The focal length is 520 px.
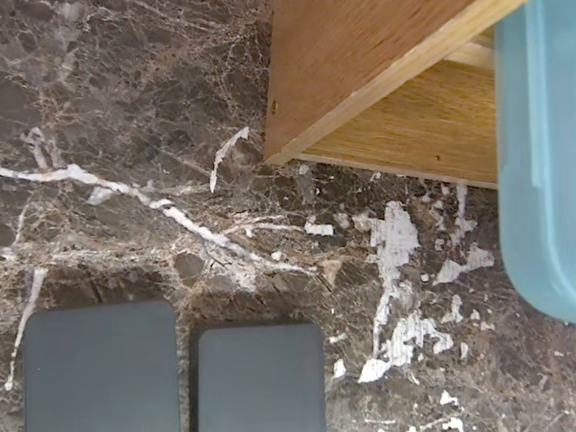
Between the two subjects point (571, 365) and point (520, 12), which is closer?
point (520, 12)

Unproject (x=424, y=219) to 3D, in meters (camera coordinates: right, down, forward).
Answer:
(0.087, 0.001, 0.333)

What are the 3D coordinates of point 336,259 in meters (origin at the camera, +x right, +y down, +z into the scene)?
(0.029, 0.024, 0.312)

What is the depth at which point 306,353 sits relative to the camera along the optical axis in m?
0.273

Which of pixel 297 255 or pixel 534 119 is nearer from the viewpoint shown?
pixel 534 119

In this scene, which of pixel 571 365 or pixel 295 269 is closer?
pixel 295 269

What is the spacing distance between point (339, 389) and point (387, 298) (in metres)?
0.057

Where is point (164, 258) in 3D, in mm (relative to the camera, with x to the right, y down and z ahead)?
(-67, 21, 282)

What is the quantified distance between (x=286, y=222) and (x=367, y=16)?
14.4 centimetres

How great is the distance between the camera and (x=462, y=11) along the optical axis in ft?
0.422

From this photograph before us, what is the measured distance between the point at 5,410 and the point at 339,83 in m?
0.213

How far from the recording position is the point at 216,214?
292 millimetres

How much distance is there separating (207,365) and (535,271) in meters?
0.168

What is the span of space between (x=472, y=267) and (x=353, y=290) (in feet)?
0.281

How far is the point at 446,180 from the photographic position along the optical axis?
1.073 feet

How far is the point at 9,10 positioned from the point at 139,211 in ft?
0.398

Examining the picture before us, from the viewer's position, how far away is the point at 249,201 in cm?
29.9

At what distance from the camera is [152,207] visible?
0.282m

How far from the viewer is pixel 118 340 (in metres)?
0.245

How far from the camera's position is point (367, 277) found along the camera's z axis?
31.7cm

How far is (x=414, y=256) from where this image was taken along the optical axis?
1.075 ft

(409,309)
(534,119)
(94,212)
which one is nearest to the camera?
(534,119)

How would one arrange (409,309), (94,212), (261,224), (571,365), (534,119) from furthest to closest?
(571,365) > (409,309) > (261,224) > (94,212) > (534,119)
